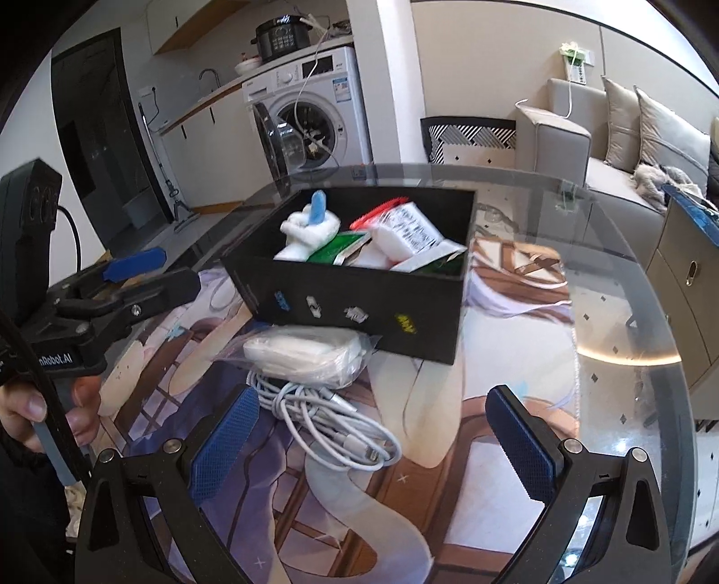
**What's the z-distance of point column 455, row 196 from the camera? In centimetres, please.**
That's 20.4 cm.

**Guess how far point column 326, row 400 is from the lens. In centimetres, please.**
14.3 cm, roughly.

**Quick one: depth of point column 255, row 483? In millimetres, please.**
Roughly 136 mm.

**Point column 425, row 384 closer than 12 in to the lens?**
Yes.

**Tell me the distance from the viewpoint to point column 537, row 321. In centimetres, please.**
About 19.0 cm.

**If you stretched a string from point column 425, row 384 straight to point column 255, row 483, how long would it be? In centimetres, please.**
Straight line: 12.8 cm.

